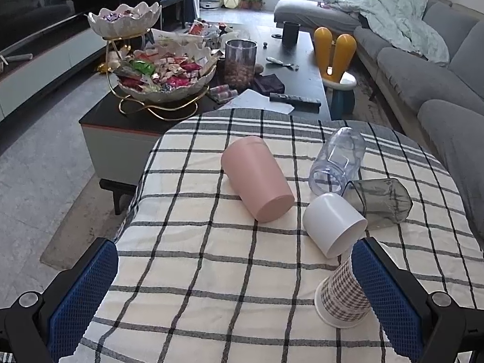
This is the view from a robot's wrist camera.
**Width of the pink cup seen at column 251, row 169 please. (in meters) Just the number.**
0.067

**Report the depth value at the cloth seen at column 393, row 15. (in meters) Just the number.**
1.912

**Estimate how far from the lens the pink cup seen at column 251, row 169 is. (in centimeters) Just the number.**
37.6

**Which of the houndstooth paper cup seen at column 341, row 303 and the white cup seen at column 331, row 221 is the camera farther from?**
white cup

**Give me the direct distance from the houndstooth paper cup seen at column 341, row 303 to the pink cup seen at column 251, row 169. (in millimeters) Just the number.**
204

